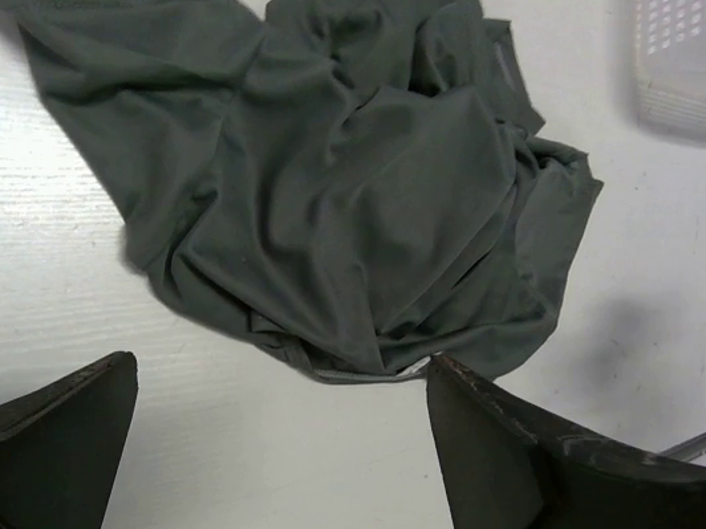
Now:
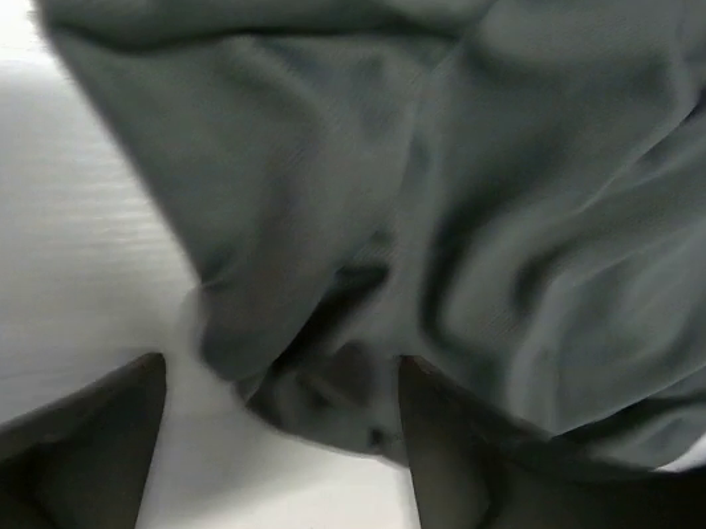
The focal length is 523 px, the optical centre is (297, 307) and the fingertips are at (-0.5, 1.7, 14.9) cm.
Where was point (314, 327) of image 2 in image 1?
[186, 231]
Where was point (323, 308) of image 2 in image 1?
[189, 220]
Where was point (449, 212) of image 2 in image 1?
[261, 175]
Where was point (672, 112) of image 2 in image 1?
[345, 105]
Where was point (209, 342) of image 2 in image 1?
[129, 248]
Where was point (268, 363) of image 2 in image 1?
[163, 253]
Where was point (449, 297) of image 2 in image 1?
[270, 224]
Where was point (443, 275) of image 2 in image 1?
[265, 211]
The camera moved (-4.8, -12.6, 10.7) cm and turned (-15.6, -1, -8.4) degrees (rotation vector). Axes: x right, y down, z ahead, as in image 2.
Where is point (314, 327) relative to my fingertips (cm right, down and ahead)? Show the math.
In image 1: (186, 231)
Lens distortion: small
With the camera's turn undone = (186, 231) rotated by (15.6, 1, 8.4) degrees = (211, 60)
Shift in y = 60 - 327 = -267 px
Pixels from centre = 60 - 307 = -247 px
Depth = (focal length * move down - pixels from centre * move ahead) / shift = (523 * (-12.6) - (-247) * 10.7) / (-267) = (-6589.8 - (-2642.9)) / (-267) = -3946.9 / (-267) = 14.8 cm
Right of the camera = (x - centre x) * depth / focal length = (314 - 297) * 14.8 / 523 = 0.5 cm
Down from the camera = (y - centre y) * depth / focal length = (327 - 307) * 14.8 / 523 = 0.6 cm
Offset = (right, down, depth) - fingertips = (0.5, 0.6, 14.8) - (-0.5, 1.7, 14.9) = (1.0, -1.1, -0.1) cm
Between the fingers? maybe
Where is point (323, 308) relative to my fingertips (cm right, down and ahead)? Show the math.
In image 1: (189, 220)
Lens distortion: small
With the camera's turn undone = (189, 220) rotated by (15.6, 1, 8.4) degrees = (215, 47)
Shift in y = 47 - 308 = -261 px
Pixels from centre = 47 - 307 = -260 px
Depth = (focal length * move down - pixels from centre * move ahead) / shift = (523 * (-12.6) - (-260) * 10.7) / (-261) = (-6589.8 - (-2782)) / (-261) = -3807.8 / (-261) = 14.6 cm
Right of the camera = (x - centre x) * depth / focal length = (323 - 297) * 14.6 / 523 = 0.7 cm
Down from the camera = (y - centre y) * depth / focal length = (308 - 307) * 14.6 / 523 = 0.0 cm
Offset = (right, down, depth) - fingertips = (0.7, 0.0, 14.6) - (-0.5, 1.7, 14.9) = (1.2, -1.7, -0.3) cm
Between the fingers? maybe
